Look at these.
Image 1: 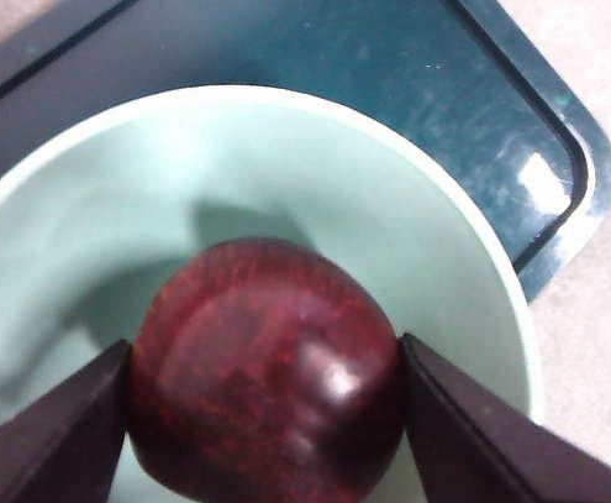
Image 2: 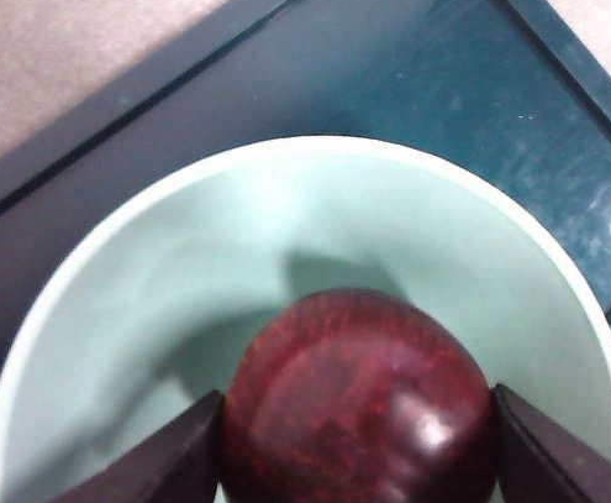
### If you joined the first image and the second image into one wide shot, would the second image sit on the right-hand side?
no

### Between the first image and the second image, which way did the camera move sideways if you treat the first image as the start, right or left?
left

